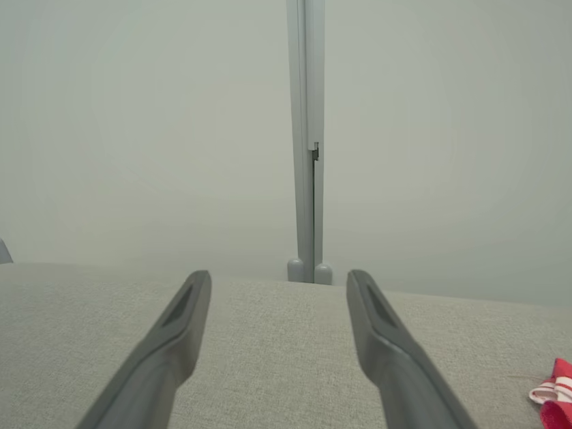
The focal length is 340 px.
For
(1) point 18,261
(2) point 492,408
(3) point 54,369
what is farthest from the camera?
(1) point 18,261

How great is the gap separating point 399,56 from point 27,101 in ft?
2.738

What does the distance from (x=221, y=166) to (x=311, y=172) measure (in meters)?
0.197

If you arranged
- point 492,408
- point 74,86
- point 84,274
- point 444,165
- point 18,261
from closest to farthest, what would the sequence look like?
point 492,408 < point 84,274 < point 444,165 < point 74,86 < point 18,261

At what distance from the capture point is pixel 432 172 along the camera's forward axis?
624mm

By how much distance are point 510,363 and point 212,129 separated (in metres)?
0.631

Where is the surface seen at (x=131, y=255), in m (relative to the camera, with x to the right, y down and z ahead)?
(-0.426, 0.112, 0.902)

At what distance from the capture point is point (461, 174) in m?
0.612

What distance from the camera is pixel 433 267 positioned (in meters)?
0.686

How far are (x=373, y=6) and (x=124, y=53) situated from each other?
48.8 cm

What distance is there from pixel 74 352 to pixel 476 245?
668 millimetres

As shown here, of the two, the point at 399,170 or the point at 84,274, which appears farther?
the point at 399,170

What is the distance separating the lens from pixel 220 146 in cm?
72.4

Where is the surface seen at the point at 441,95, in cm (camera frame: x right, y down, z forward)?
(25.3, -19.3, 57.9)

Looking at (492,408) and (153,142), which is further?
(153,142)

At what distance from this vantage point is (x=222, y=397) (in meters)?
0.268

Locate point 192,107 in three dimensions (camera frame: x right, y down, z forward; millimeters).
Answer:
(-193, -219, 707)

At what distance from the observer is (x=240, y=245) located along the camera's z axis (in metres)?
0.804

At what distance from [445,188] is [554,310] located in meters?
0.283

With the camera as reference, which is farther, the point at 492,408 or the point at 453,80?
the point at 453,80

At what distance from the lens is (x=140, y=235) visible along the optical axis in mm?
868

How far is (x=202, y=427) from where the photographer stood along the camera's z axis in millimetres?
241

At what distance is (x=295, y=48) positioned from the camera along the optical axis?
0.621 metres
